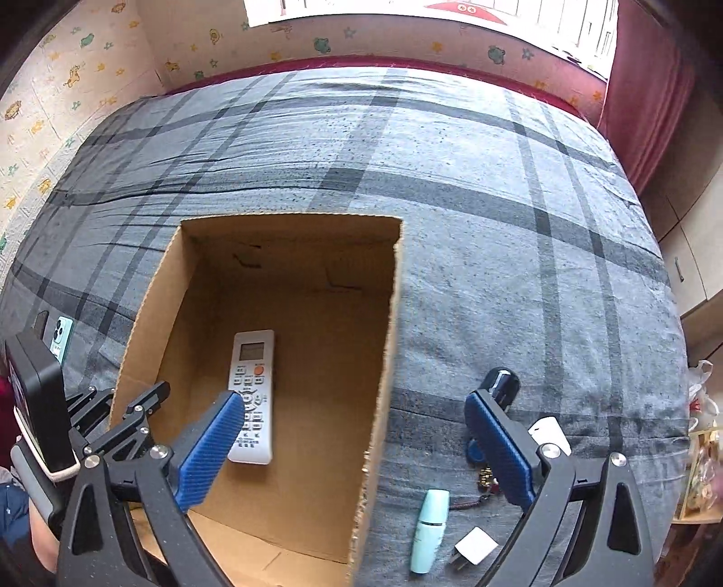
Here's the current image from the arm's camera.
How far are the small keychain near (485, 478) and the white remote control near (253, 393) from each other? Answer in a sentence.
It's about 23.9 cm.

Not the pixel distance, the real one: how far is the bed cover near (497, 203) from the dark cylinder near (499, 381)? Answer in a sentence.
It comes to 26.5 cm.

Can you estimate how far the surface at (448, 185) is from the mint tube near (429, 528)? Answer in a sentence.
It's about 42.4 cm.

The bed cover near (497, 203) is how far from the camera? Tell me briefly.
Depth: 34.7 cm.

